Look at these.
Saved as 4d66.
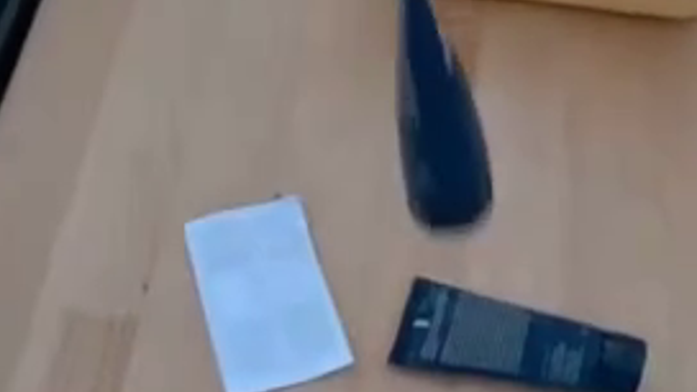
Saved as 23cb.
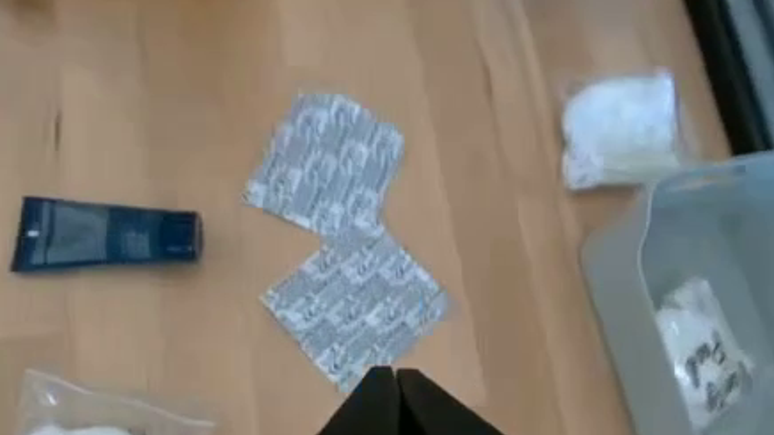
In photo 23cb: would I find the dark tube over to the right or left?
left
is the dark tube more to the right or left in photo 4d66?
right
